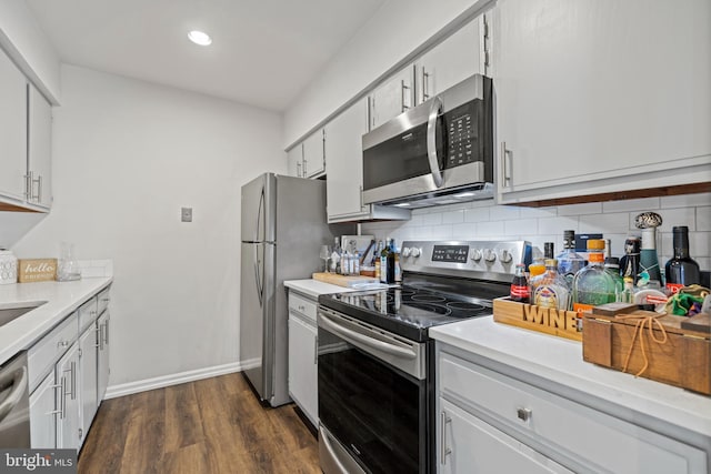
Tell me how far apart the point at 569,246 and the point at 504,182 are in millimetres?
321

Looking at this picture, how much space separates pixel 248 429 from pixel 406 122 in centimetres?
207

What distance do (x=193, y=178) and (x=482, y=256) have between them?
2.48 metres

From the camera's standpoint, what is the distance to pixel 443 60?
1.54 meters

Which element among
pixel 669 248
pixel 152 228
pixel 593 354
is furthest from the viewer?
pixel 152 228

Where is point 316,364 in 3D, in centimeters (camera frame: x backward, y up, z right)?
(-197, -76, -23)

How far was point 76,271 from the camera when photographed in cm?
236

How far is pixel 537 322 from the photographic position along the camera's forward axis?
105 centimetres

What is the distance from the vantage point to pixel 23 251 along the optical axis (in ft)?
7.60

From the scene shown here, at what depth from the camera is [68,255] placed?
7.86 ft

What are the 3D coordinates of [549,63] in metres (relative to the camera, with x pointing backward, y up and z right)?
(-1.13, 0.59, 0.66)

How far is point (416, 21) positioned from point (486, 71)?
1.77 ft

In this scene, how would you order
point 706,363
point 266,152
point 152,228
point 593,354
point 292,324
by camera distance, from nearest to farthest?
point 706,363 → point 593,354 → point 292,324 → point 152,228 → point 266,152

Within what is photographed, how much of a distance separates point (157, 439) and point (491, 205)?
92.9 inches

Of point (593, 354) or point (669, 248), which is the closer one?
point (593, 354)

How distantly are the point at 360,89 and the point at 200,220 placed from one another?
5.91 ft

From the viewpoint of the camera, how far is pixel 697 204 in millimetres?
1060

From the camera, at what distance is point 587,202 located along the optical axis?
1.31 meters

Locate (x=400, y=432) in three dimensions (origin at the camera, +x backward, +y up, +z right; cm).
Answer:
(-118, -69, 16)

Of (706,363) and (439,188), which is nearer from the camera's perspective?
(706,363)

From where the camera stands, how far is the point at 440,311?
1370 millimetres

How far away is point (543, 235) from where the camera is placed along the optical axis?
1.46 metres

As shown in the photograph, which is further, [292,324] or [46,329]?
[292,324]
